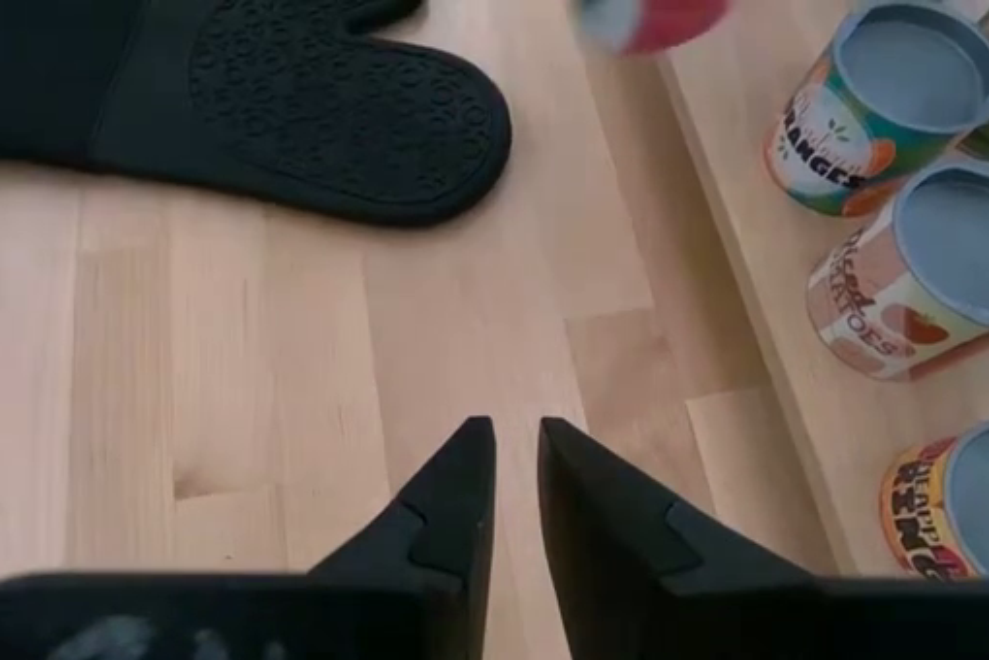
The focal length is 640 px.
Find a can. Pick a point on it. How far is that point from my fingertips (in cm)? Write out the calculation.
Where the fingertips would meet: at (519, 459), depth ≈ 10.9 cm
Can: at (955, 274), depth ≈ 21.1 cm
Ahead = object depth − fingertip depth = 21.1 − 10.9 = 10.2 cm
Right of the fingertips ≈ 15.7 cm
Down from the fingertips ≈ -4.4 cm
Straight-line distance = √(ahead² + right² + down²) = √(10.2² + 15.7² + (-4.4)²) = 19.2 cm
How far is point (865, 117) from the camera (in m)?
0.235
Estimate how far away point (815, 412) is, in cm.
24.5
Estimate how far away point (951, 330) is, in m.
0.210
